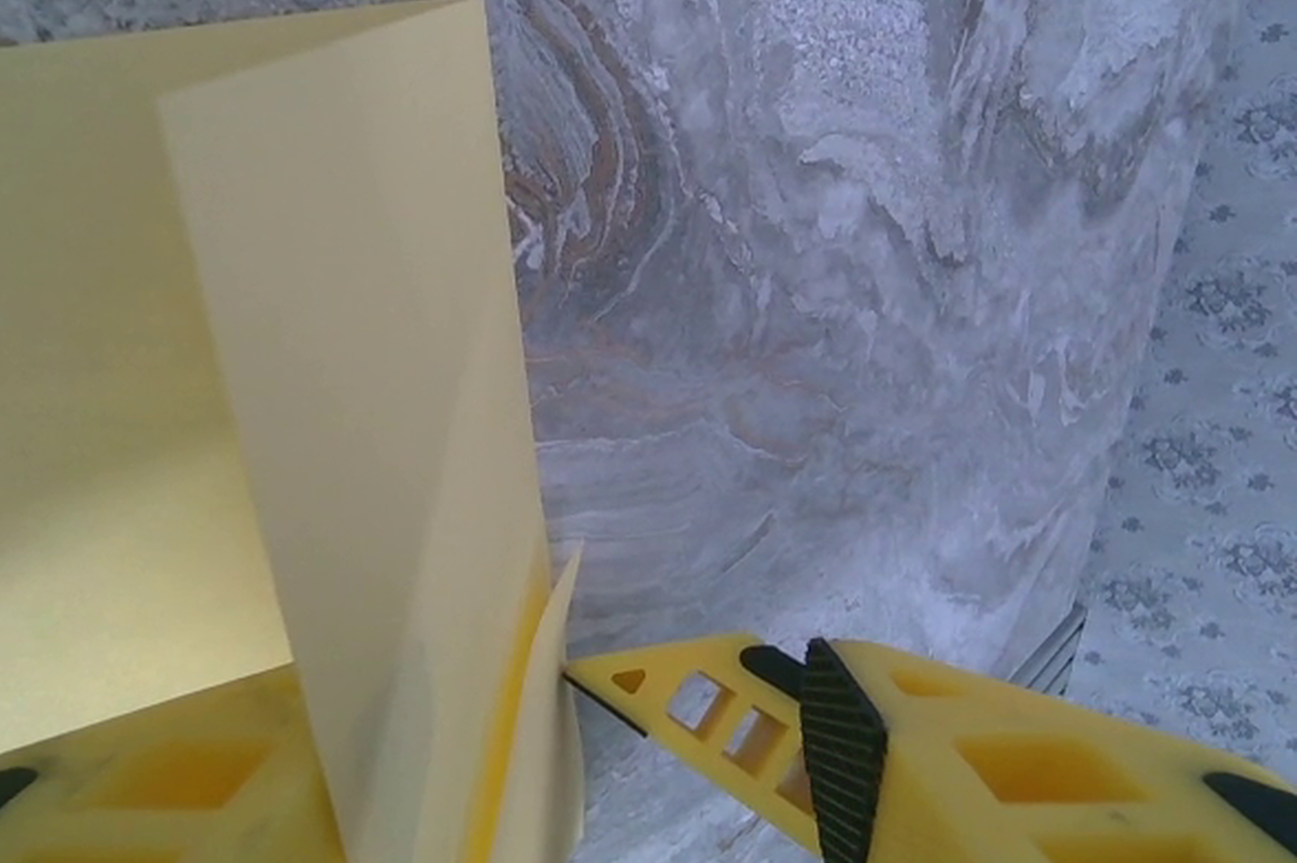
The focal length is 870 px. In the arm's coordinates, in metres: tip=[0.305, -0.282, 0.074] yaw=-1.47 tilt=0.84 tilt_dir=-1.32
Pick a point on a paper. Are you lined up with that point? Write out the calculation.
Paper: pixel (168, 481)
Where the gripper would land if it went straight down: (323, 504)
Error right in the picture ≈ -0.022 m
Error up in the picture ≈ 0.013 m
Picture right, in the arm's axes = (cos(yaw), sin(yaw)) = (cos(-1.47), sin(-1.47)) = (0.101, -0.995)
Picture up, in the arm's axes = (-sin(yaw), cos(yaw)) = (0.995, 0.101)
Move = error right × picture right + error up × picture up = -0.022 × (0.101, -0.995) + 0.013 × (0.995, 0.101) = (0.011, 0.023) m
Goal = tip + move = (0.305, -0.282) + (0.011, 0.023) = (0.316, -0.259) m
Length of the move = √(0.011² + 0.023²) = 0.025 m
Lined up (within 0.02 m)? 0.025 ≥ 0.02, so no
